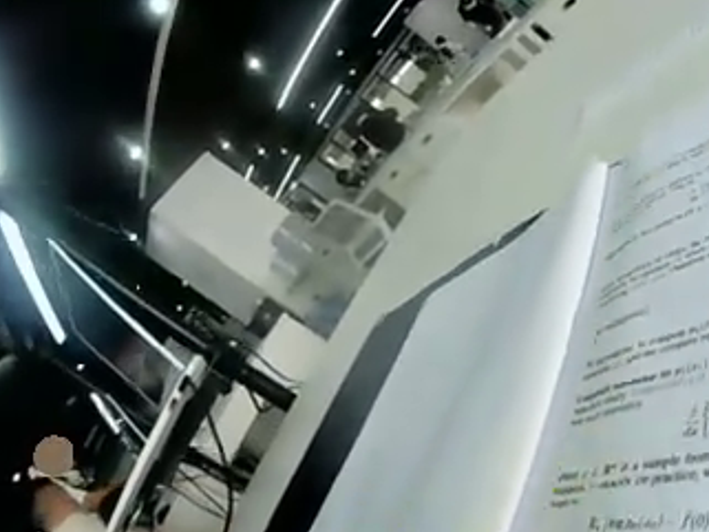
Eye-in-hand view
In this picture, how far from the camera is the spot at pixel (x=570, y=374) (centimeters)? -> 13 cm.
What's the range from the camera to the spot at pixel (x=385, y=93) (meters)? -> 4.89 m.
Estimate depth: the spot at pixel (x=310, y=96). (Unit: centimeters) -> 509 cm.
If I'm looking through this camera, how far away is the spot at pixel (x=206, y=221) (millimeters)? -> 4546 mm.
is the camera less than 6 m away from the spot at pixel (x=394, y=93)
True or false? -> True.
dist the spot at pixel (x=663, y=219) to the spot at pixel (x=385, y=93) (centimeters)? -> 511 cm.
